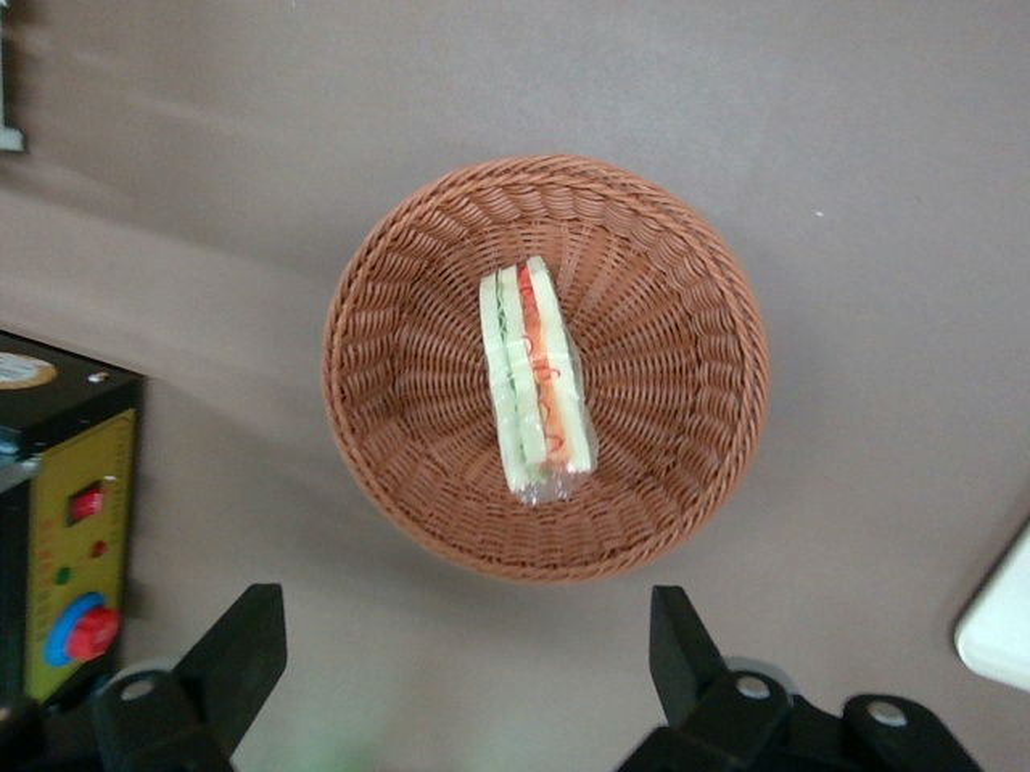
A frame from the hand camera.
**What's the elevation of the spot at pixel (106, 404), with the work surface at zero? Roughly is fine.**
5 centimeters

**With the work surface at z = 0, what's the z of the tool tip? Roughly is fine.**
31 centimeters

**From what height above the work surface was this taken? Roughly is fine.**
44 centimeters

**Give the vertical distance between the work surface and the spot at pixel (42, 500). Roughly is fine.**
10 centimeters

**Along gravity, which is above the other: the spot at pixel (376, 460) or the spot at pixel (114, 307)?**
the spot at pixel (376, 460)

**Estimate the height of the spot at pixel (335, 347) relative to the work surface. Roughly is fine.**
6 centimeters

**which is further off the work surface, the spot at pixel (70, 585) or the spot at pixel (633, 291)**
the spot at pixel (70, 585)

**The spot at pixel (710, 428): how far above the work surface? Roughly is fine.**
3 centimeters

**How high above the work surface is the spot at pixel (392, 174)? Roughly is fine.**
0 centimeters

